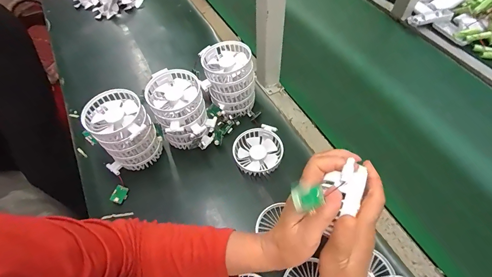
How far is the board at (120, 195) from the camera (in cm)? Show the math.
Edges: (123, 186), (115, 203)
Real size ≈ 3.3 cm
Apparent size = √((123 − 115)² + (203 − 186)²) = 19 px
Focal length ≈ 280 px
Distance = focal length × real size ÷ apparent size = 280 × 3.3 ÷ 19 = 48.6 cm
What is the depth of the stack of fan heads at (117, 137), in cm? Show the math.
Edges: (100, 93), (144, 169)
Real size ≈ 15.4 cm
Apparent size = √((144 − 100)² + (169 − 93)²) = 88 px
Distance = focal length × real size ÷ apparent size = 280 × 15.4 ÷ 88 = 49.0 cm
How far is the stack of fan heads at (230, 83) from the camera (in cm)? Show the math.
Edges: (232, 40), (233, 116)
Real size ≈ 15.0 cm
Apparent size = √((233 − 232)² + (116 − 40)²) = 76 px
Distance = focal length × real size ÷ apparent size = 280 × 15.0 ÷ 76 = 55.3 cm
